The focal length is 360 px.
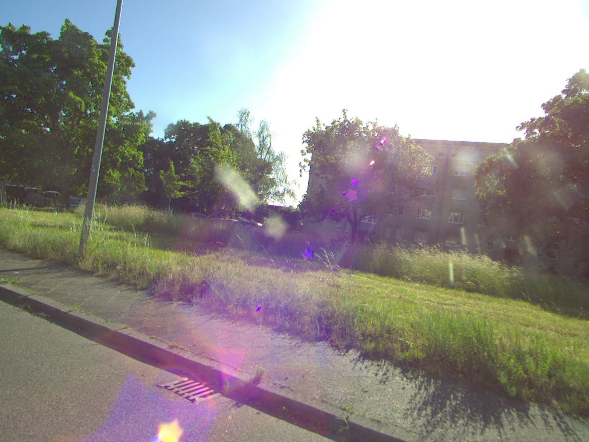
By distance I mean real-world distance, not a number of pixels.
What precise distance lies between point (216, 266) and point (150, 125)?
25.3 metres

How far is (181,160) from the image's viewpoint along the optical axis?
61.8 metres

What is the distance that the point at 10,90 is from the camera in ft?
72.4

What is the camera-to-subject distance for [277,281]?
7.72 m

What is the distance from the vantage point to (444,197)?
41.8m

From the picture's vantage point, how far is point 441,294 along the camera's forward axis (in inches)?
397

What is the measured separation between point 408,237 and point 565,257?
53.9 feet

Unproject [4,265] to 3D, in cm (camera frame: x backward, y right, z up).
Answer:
(-758, -573, -85)

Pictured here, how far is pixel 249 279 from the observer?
24.8 ft

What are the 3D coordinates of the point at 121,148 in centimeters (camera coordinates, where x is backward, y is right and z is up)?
(-2779, -1270, 510)

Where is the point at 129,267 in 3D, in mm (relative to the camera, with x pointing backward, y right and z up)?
(-7585, -3335, -918)

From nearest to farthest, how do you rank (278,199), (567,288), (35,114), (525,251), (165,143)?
(567,288) < (35,114) < (525,251) < (278,199) < (165,143)

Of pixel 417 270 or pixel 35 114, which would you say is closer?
pixel 417 270

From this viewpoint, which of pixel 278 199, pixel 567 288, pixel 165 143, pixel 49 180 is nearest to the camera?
pixel 567 288

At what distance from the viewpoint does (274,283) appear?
6968 millimetres

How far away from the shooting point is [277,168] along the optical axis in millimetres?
45867

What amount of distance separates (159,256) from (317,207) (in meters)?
22.2

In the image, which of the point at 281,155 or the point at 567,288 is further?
the point at 281,155

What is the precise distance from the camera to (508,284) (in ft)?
36.8

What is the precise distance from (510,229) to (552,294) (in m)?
12.0

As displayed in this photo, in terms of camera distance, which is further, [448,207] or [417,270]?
[448,207]

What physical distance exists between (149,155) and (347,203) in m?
32.4

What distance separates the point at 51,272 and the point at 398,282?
8.96 meters
